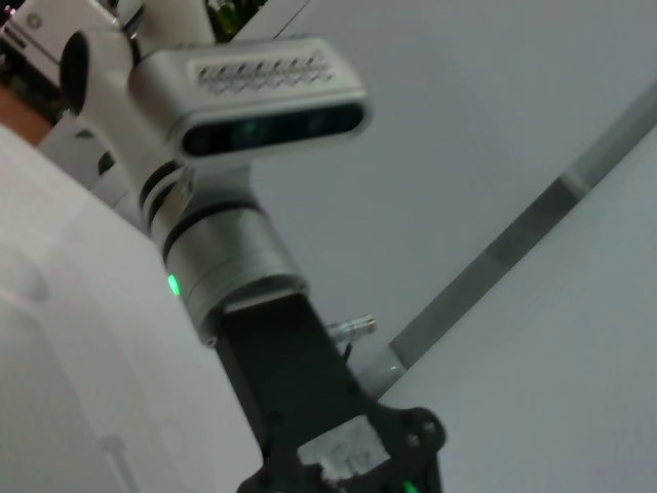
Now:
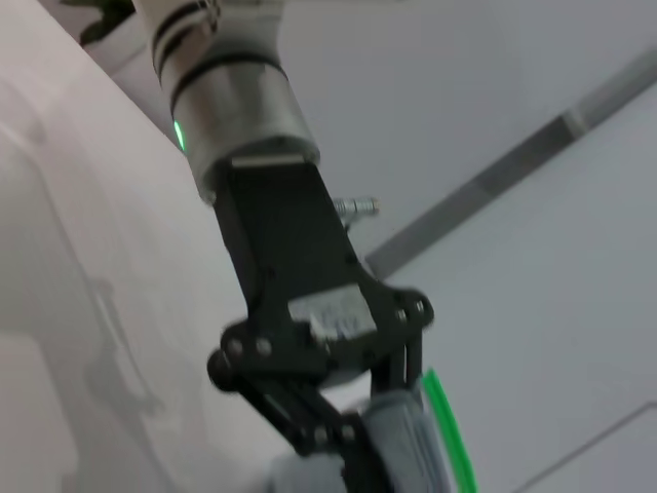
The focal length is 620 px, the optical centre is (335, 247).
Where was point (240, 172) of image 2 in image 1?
[234, 315]
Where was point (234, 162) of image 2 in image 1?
[227, 308]
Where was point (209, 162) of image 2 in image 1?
[204, 312]
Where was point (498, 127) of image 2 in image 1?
[497, 204]
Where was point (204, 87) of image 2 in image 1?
[191, 240]
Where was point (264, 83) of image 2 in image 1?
[243, 228]
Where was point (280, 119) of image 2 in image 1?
[264, 261]
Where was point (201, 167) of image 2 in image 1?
[198, 317]
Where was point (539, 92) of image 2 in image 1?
[531, 165]
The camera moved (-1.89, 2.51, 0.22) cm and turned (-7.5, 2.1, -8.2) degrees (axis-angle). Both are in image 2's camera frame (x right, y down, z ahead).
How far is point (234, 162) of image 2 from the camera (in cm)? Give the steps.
Same point in image 1: (227, 308)
Lens distortion: small
Corrected for the turn = (227, 308) rotated by (7.5, -2.1, 8.2) degrees = (202, 209)
Shift in y = 209 - 162 = 47 px
Pixels from centre = 209 - 247 = -38 px
Depth = (focal length * move down - pixels from centre * move ahead) / shift = (620 * 2.51 - (-38) * 0.22) / 47 = (1556.2 - (-8.36)) / 47 = 1564.56 / 47 = 33.3 cm
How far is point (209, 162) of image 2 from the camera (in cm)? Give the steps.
Same point in image 1: (204, 312)
Lens distortion: small
Corrected for the turn = (204, 312) rotated by (7.5, -2.1, 8.2) degrees = (178, 210)
Shift in y = 210 - 162 = 48 px
Pixels from centre = 210 - 247 = -37 px
Depth = (focal length * move down - pixels from centre * move ahead) / shift = (620 * 2.51 - (-37) * 0.22) / 48 = (1556.2 - (-8.14)) / 48 = 1564.34 / 48 = 32.6 cm
